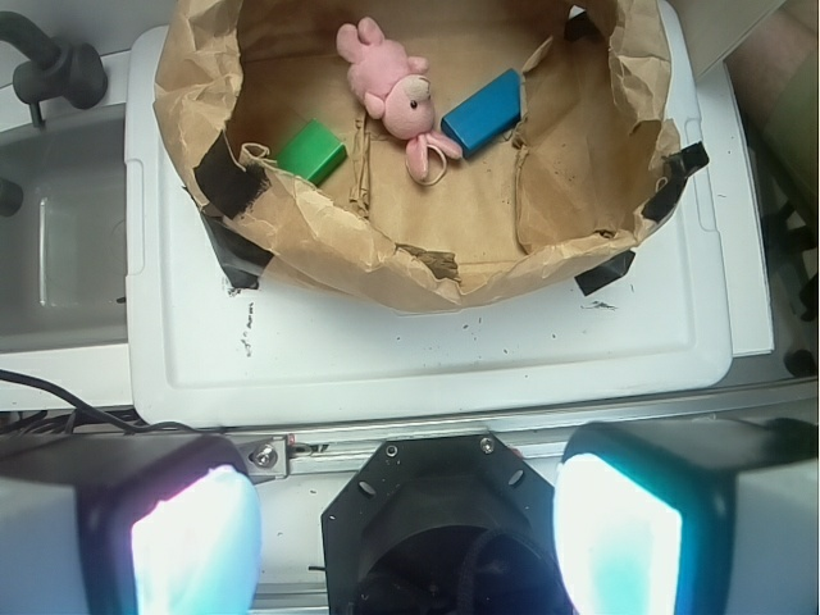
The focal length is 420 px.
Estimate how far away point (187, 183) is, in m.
0.180
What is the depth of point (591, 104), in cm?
27.9
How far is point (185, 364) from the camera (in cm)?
27.9
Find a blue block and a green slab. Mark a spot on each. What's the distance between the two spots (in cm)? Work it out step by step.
Blue block: pixel (484, 110), depth ≈ 27.3 cm
Green slab: pixel (311, 150), depth ≈ 27.0 cm
Gap across the image ≈ 11.6 cm
Depth gap = 27.3 - 27.0 = 0.3 cm
Distance = √(gap across the image² + depth gap²) = √(11.6² + 0.3²) = 11.6 cm
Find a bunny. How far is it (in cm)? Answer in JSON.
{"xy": [390, 92], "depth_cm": 25.8}
